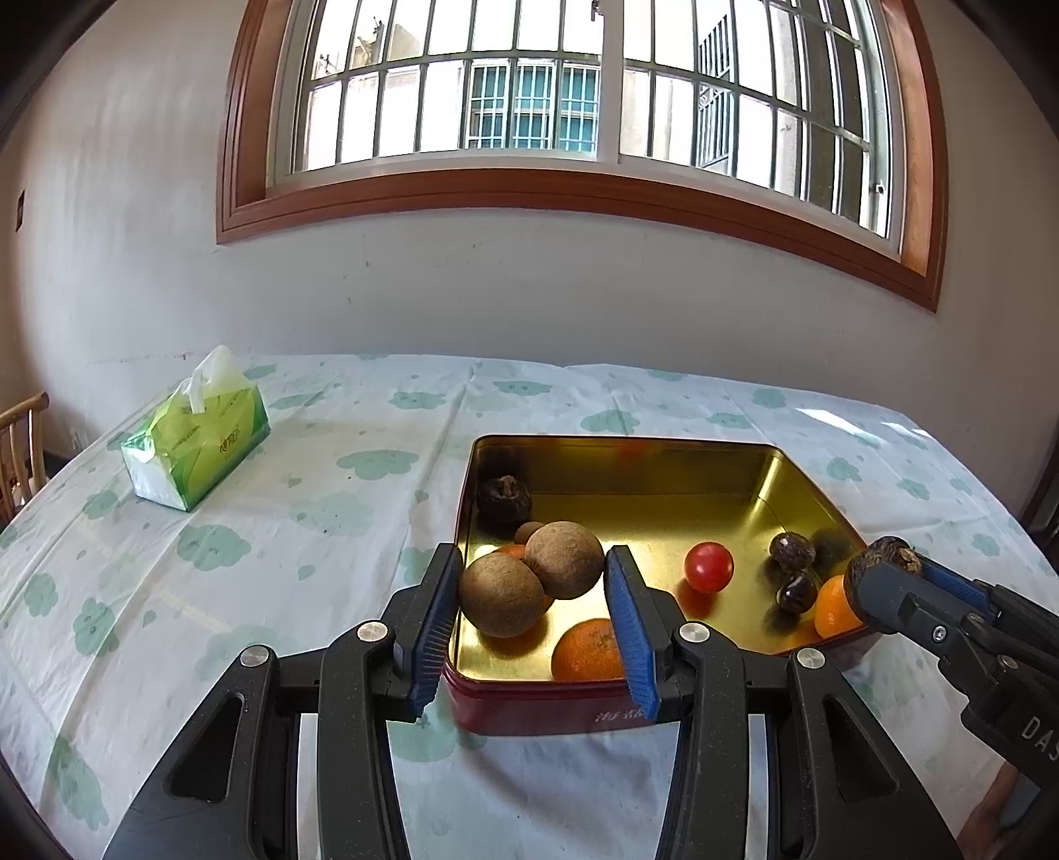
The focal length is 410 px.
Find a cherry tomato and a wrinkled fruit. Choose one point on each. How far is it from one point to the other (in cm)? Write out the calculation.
Cherry tomato: at (707, 567), depth ≈ 20.7 cm
Wrinkled fruit: at (505, 498), depth ≈ 25.4 cm
Gap in the image plane ≈ 12.1 cm
Depth gap = 25.4 - 20.7 = 4.7 cm
Total distance = sqrt(gap in the image plane^2 + depth gap^2) = sqrt(12.1^2 + 4.7^2) = 13.0 cm
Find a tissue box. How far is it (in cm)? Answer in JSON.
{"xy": [198, 444], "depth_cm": 24.6}
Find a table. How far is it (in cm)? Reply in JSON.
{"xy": [331, 503], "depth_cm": 26.8}
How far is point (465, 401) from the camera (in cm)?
42.9
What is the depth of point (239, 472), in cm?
28.8
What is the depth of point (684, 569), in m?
0.22
